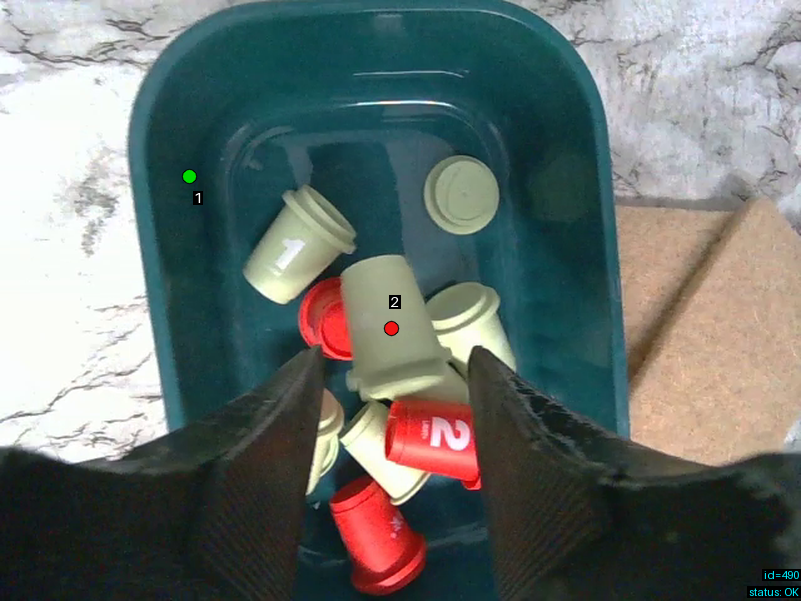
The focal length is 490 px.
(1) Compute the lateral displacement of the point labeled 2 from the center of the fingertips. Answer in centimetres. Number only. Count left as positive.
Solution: -0.2
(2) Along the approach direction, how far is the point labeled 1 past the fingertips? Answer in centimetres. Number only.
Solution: 7.5
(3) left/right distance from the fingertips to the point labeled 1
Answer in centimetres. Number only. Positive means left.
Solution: +7.6
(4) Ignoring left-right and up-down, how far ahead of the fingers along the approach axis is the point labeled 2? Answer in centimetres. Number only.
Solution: 0.7
